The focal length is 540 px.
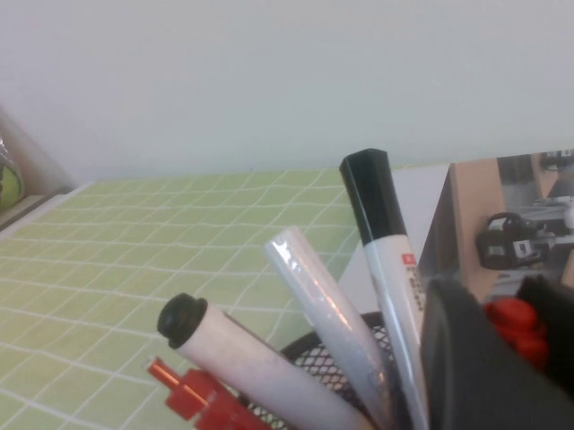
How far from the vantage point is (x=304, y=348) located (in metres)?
0.169

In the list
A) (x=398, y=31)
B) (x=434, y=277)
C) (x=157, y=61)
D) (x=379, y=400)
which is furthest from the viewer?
(x=157, y=61)

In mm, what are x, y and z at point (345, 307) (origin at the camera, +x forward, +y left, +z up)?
(146, -18, -24)

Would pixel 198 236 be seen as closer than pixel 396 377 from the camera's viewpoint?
No

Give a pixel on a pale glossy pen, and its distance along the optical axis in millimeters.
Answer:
(314, 296), 146 millimeters

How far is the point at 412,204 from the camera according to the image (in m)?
0.423

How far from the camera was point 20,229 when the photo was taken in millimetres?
754

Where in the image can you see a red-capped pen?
(509, 325)

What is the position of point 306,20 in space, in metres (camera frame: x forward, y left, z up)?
(0.495, -0.024, 0.183)

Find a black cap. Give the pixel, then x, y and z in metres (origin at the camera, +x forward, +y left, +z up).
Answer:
(381, 234), at (0.163, -0.031, -0.004)

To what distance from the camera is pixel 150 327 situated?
0.410m

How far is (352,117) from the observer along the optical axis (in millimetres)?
535

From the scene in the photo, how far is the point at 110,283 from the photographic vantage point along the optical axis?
1.640 ft

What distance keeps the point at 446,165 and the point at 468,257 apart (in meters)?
0.148

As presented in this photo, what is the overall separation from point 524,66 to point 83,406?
40.6 centimetres

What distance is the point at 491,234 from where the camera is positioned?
0.349m

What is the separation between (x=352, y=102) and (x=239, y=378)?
0.427 meters

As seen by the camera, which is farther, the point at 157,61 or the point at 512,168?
the point at 157,61

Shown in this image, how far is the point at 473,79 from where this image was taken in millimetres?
454

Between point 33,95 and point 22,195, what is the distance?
0.235 m

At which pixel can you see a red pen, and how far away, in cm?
(197,394), 13.3 cm
